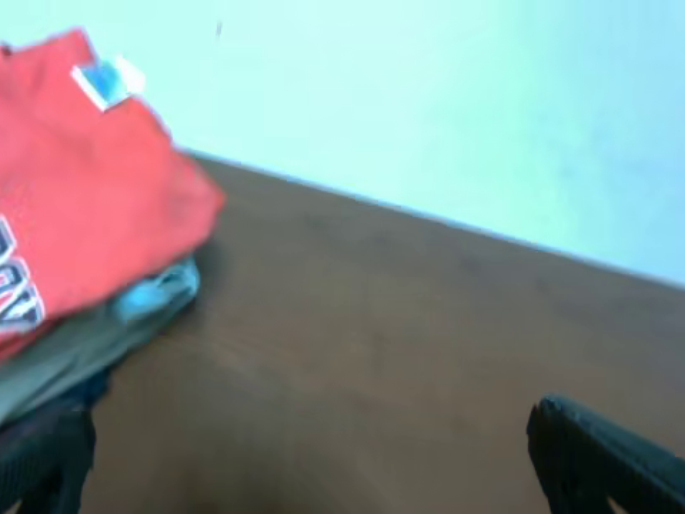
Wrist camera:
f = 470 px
[request] Which way is the red cloth at 32,200 from the gripper, left or right?
[reply] Left.
[request] How far must you still advance to be level with the red cloth at 32,200? Report lengths in centimetres.
[reply] Around 17.0 centimeters.
